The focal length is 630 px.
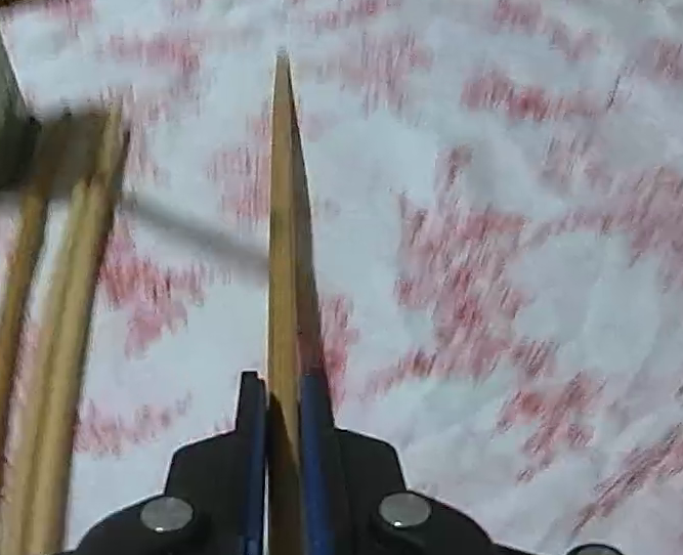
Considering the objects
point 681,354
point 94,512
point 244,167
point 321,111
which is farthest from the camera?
point 321,111

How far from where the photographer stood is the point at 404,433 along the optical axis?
155mm

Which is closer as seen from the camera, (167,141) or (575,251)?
(575,251)

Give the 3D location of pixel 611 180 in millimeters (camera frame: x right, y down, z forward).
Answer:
(100, -34, 215)

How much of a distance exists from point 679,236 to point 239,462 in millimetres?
174

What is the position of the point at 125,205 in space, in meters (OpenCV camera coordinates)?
(-0.076, -0.025, 0.213)

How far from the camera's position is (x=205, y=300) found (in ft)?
0.605

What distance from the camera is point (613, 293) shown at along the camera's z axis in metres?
0.181

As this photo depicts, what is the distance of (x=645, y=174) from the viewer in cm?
21.7

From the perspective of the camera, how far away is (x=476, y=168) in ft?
0.724

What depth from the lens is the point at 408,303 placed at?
18.2 centimetres

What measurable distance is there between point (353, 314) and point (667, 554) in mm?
109

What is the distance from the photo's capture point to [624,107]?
247 mm

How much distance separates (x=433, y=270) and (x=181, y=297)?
76 millimetres

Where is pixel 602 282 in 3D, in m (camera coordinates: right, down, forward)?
(0.081, 0.002, 0.184)

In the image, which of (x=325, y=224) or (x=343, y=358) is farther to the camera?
(x=325, y=224)

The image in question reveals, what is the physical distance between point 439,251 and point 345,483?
4.68 inches

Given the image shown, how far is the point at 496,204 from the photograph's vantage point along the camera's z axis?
0.682 ft

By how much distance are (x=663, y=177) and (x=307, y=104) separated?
0.475ft

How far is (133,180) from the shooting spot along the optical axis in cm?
22.1

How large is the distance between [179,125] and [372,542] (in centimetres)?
20.3

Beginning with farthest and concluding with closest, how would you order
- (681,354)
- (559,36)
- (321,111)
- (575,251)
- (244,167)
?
1. (559,36)
2. (321,111)
3. (244,167)
4. (575,251)
5. (681,354)

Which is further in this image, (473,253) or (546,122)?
(546,122)
